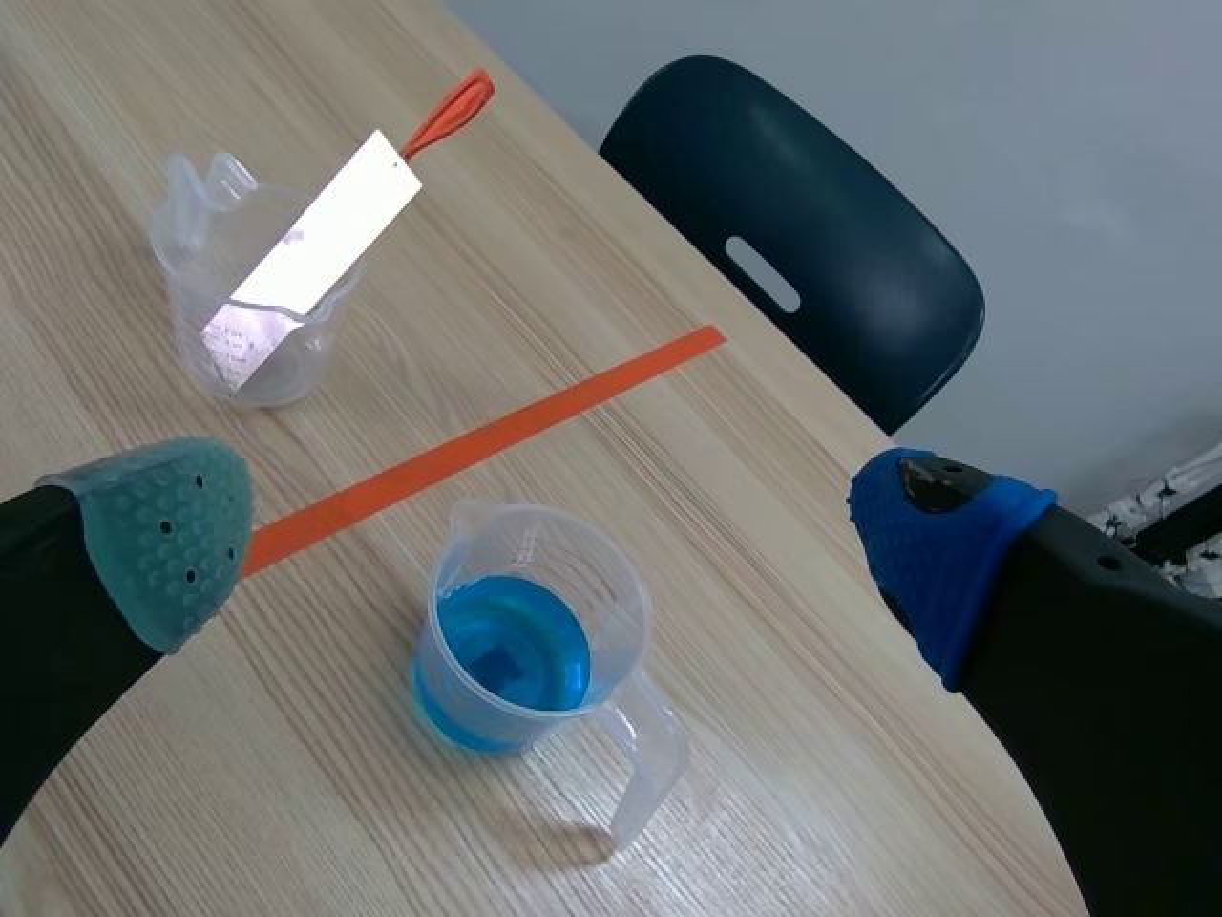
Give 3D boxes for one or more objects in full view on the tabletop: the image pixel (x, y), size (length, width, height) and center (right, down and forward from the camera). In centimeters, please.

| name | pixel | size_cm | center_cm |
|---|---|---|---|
| measuring cup with blue liquid | [537, 621] | [13.3, 9.0, 9.0] | [-2.5, 9.3, 33.6] |

